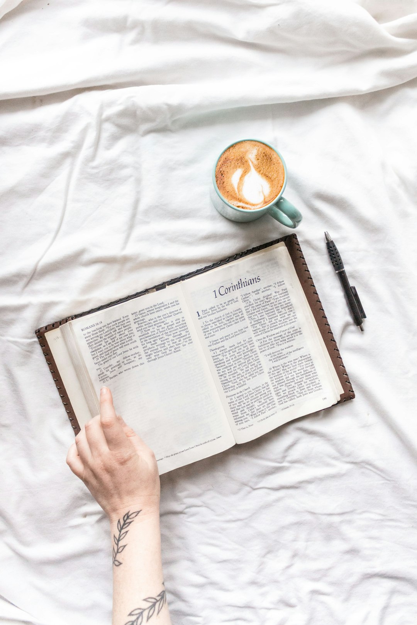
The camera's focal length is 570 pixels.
How broad is the book page seen at (261, 342)? Roughly is fine.
0.15 m

Hey, how wide's the mint green mug seen at (254, 213)? Roughly is fine.
0.09 m

The black ballpoint pen is bigger or the open book is bigger?
The open book

please estimate depth for the open book
Roughly is fine.
0.73 m

Quick question, how long is the brown leather book cover? Roughly is fine.
0.37 m

Measure longest side of the book page seen at (261, 342). Roughly is fine.
0.22 m

